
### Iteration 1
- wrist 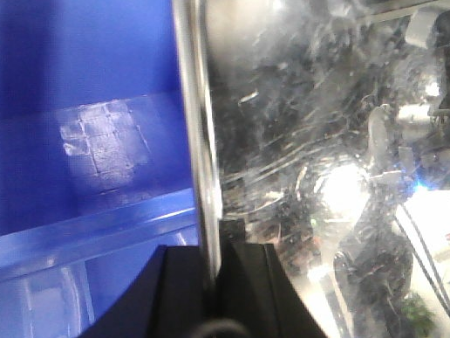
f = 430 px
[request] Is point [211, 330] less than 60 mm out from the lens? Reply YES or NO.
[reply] NO

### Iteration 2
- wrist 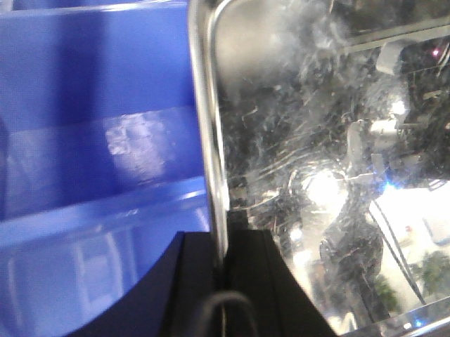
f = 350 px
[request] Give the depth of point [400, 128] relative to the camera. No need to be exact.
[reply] By my estimate, point [400, 128] is 178 mm from the camera.
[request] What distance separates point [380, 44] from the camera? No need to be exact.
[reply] The depth of point [380, 44] is 154 mm.
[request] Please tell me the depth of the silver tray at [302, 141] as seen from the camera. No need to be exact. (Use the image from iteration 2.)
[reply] The distance between the lens and the silver tray at [302, 141] is 154 mm.

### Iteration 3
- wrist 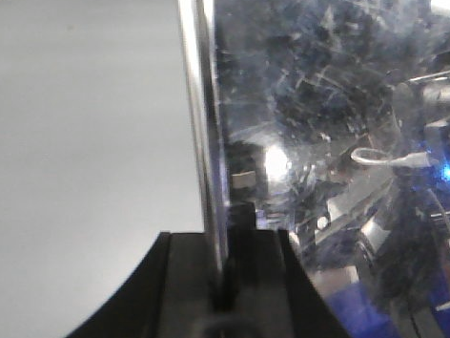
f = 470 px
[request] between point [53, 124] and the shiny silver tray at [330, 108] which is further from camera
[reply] Between point [53, 124] and the shiny silver tray at [330, 108], the more distant from the lens is point [53, 124].
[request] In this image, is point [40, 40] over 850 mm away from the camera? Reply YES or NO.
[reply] YES
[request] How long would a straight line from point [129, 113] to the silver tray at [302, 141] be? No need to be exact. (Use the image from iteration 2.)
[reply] Point [129, 113] and the silver tray at [302, 141] sit about 424 mm from each other.

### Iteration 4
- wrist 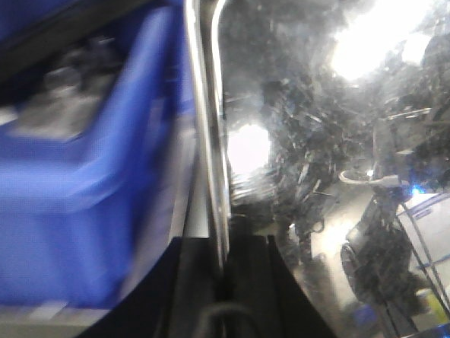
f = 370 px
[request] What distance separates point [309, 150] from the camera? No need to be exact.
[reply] The photo places point [309, 150] at a depth of 141 mm.
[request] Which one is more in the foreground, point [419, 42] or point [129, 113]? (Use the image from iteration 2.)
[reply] Between point [129, 113] and point [419, 42], the nearer to the camera turns out to be point [419, 42].
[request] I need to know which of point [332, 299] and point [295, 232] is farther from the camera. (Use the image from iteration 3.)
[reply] As for point [332, 299] and point [295, 232], the farther away is point [332, 299].
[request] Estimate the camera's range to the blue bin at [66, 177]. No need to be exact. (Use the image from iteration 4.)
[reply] The estimated depth of the blue bin at [66, 177] from the camera is 230 mm.
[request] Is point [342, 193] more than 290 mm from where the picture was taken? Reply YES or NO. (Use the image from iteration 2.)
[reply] NO
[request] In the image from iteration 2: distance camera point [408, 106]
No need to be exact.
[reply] The distance from the camera to point [408, 106] is 175 mm.
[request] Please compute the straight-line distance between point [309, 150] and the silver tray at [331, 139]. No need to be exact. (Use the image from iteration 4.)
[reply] From point [309, 150] to the silver tray at [331, 139] it is 10 mm.
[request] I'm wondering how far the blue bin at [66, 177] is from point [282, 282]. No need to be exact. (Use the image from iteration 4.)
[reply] The vector from point [282, 282] to the blue bin at [66, 177] has a length of 180 mm.
